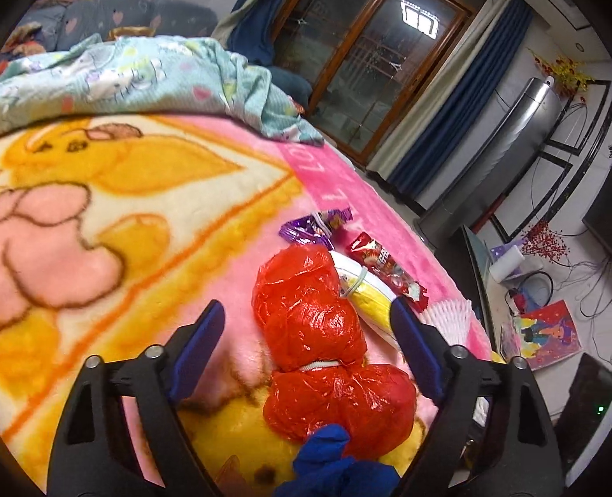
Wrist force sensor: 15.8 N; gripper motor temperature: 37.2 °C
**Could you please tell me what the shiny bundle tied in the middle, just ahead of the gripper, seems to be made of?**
Thin plastic

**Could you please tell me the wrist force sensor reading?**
The wrist force sensor reads 15.8 N.

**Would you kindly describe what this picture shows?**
A gripper reaches over a bed with a colourful cartoon-patterned blanket, where a tied plastic bag and some small packets lie, with a room and curtained glass doors behind.

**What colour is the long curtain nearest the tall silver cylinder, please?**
Dark blue

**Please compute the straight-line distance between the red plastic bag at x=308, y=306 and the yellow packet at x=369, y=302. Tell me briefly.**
It comes to 7.0cm.

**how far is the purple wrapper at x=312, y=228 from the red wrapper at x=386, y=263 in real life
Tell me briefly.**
Straight line: 8.3cm.

